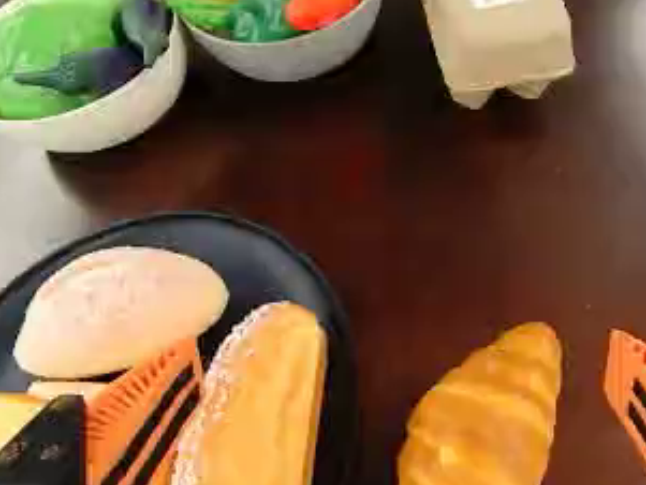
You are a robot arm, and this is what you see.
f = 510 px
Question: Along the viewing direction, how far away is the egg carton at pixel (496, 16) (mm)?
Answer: The camera is 336 mm from the egg carton at pixel (496, 16).

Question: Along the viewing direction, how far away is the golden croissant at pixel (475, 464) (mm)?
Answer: The camera is 226 mm from the golden croissant at pixel (475, 464).

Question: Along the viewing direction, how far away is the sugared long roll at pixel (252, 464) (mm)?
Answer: The camera is 235 mm from the sugared long roll at pixel (252, 464).

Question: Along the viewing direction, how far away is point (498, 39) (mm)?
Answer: The camera is 331 mm from point (498, 39).

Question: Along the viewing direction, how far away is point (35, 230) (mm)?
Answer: The camera is 409 mm from point (35, 230).

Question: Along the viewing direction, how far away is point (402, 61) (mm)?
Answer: The camera is 423 mm from point (402, 61).

